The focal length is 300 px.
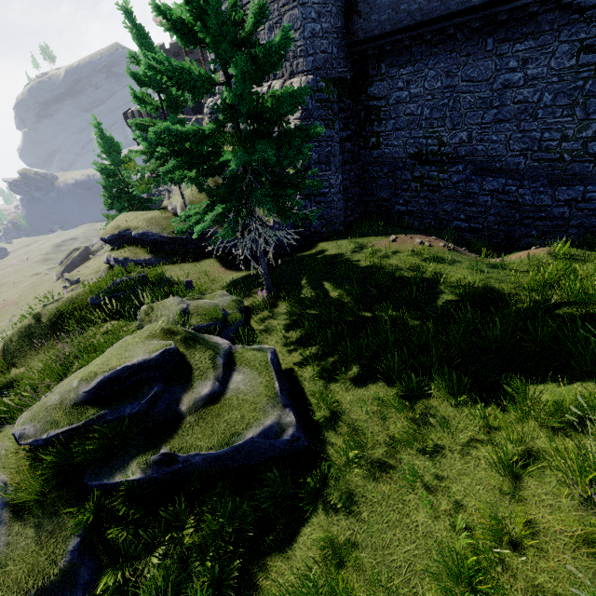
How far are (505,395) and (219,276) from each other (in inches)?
563

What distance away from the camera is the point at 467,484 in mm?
5305

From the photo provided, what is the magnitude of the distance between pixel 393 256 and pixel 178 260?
44.5ft

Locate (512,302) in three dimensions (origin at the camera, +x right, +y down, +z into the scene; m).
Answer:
(6.16, 0.12, 8.55)

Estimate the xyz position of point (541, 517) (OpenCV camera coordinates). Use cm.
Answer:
(358, 323, 438)

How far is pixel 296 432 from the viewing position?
671 centimetres

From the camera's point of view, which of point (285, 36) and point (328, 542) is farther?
point (285, 36)

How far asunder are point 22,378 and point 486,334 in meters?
16.6

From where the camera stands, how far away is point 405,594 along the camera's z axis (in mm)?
4613

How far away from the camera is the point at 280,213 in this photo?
1127 centimetres

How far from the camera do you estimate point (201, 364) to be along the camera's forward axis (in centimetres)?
764

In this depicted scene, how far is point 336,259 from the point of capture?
558 inches

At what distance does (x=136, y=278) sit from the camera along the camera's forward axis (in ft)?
46.9

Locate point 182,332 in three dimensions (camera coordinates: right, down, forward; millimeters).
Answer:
(-3316, 999, 8523)

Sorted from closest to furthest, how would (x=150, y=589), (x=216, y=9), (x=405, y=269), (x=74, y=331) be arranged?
1. (x=150, y=589)
2. (x=216, y=9)
3. (x=405, y=269)
4. (x=74, y=331)

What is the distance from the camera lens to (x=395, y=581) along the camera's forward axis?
4562 millimetres

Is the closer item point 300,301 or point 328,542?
point 328,542

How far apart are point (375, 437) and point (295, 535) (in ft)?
8.35

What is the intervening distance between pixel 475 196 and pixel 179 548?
17.6m

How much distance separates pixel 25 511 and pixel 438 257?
46.1 feet

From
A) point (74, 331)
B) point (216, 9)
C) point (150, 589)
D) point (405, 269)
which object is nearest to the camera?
point (150, 589)

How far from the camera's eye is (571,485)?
4219 mm

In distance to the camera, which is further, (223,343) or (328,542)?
(223,343)
